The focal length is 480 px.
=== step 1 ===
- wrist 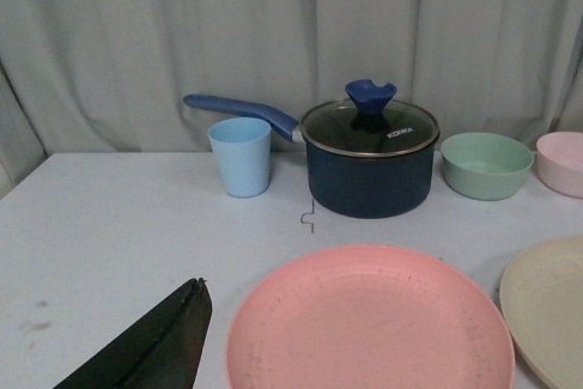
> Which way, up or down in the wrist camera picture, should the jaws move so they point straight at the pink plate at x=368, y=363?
Down
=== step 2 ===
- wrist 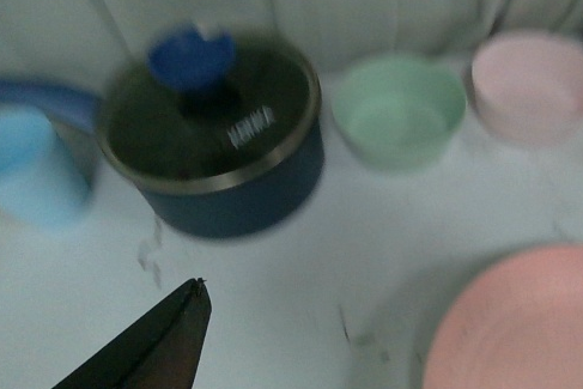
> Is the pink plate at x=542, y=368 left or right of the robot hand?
Right
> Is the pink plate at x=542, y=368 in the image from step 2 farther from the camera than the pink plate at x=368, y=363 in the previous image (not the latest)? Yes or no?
No
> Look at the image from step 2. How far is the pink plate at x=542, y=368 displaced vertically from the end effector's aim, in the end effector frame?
19.4 cm down
